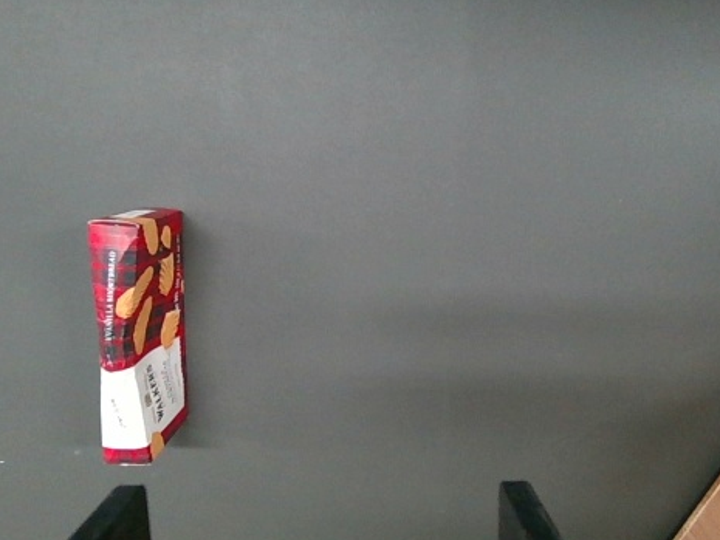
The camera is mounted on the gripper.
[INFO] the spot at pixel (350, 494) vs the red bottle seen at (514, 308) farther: no red bottle in view
[INFO] red biscuit box (x, y): (141, 334)
